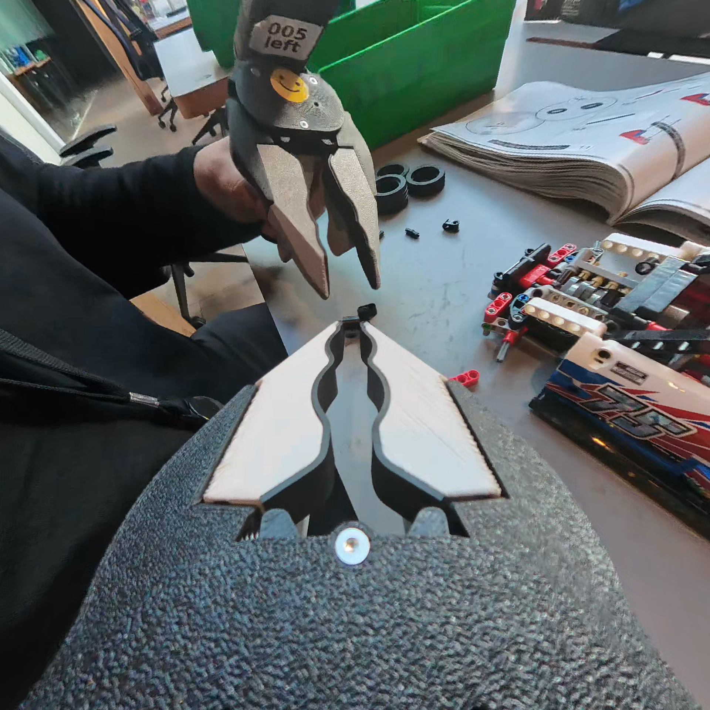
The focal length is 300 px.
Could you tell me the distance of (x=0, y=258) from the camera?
169 mm

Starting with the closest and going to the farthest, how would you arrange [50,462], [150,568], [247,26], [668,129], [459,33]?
[150,568]
[50,462]
[247,26]
[668,129]
[459,33]

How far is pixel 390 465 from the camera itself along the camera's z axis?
7.0 centimetres

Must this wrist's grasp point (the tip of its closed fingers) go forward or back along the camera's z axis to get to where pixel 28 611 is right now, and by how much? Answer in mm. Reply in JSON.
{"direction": "back", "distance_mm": 33}

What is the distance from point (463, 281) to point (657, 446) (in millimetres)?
159

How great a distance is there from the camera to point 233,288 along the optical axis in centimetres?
142.9

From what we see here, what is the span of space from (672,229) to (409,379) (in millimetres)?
259

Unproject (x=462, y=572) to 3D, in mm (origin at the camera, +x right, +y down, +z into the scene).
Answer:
(17, 35, 48)

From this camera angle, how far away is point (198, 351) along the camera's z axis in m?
0.265

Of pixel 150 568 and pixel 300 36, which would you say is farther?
pixel 300 36

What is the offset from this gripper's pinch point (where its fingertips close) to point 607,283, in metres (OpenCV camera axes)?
(0.155, -0.029, 0.029)

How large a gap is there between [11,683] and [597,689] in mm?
197

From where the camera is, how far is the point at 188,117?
525 mm

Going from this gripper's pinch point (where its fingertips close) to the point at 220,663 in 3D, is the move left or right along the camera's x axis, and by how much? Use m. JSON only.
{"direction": "left", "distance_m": 0.017}

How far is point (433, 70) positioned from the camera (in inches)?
14.59

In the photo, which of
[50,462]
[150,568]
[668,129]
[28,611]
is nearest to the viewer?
[150,568]

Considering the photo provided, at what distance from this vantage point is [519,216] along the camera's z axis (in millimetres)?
276

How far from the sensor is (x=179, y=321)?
3.288 feet

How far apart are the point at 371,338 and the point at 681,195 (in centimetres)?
26.1

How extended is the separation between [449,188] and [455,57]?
19.6 cm

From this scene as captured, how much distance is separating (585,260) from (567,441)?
0.376ft

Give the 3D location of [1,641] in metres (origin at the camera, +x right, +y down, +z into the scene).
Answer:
(-0.133, 0.108, 0.112)

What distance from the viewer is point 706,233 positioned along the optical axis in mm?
206

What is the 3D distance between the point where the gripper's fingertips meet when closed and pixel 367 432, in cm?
7.8

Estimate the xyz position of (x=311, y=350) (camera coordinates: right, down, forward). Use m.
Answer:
(-0.016, -0.002, 0.112)

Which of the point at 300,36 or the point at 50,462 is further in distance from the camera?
the point at 300,36

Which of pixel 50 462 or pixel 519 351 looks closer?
pixel 50 462
